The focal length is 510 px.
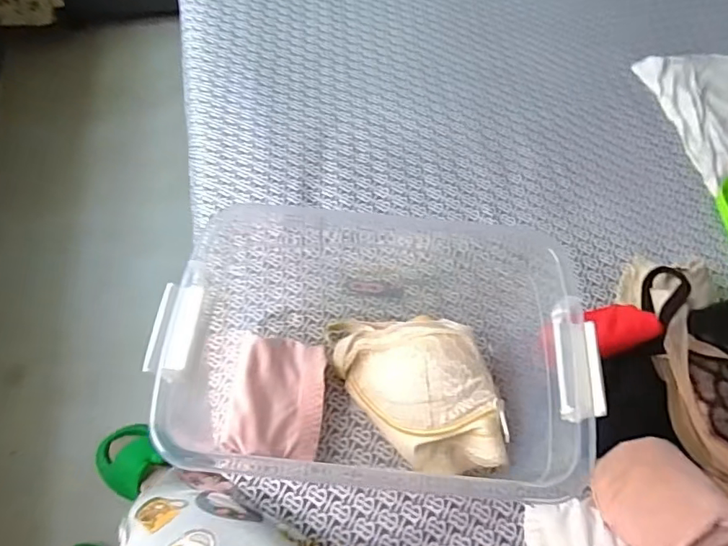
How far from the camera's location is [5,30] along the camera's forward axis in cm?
154.3

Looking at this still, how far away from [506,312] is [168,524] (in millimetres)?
424

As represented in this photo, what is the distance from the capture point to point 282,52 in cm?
86.3

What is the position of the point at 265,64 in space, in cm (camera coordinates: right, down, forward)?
(-16.3, -34.5, 84.8)

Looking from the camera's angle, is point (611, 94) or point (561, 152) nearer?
point (561, 152)

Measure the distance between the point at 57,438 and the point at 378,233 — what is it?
0.828m

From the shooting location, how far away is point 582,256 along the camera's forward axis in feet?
2.236

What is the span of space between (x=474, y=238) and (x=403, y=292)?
130 millimetres

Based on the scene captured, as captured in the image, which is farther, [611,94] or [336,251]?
[611,94]

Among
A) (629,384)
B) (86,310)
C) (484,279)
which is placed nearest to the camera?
(629,384)

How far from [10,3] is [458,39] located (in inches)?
53.05

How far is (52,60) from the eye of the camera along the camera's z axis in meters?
1.572

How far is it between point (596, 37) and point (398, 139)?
0.458 meters

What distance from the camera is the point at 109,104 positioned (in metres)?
1.490

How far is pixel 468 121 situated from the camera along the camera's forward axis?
0.785 meters

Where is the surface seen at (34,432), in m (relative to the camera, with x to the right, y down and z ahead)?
(-0.656, 0.318, 1.021)

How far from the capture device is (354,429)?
21.96 inches

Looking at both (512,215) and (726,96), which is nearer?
(512,215)

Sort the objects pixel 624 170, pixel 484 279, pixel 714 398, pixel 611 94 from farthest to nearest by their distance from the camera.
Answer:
pixel 611 94 → pixel 624 170 → pixel 484 279 → pixel 714 398

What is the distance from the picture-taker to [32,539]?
95.7 cm

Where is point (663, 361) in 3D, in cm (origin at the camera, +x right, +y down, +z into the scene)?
(31.2, 9.2, 53.4)

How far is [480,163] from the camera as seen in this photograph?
74.6 cm

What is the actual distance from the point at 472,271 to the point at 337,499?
0.317 metres
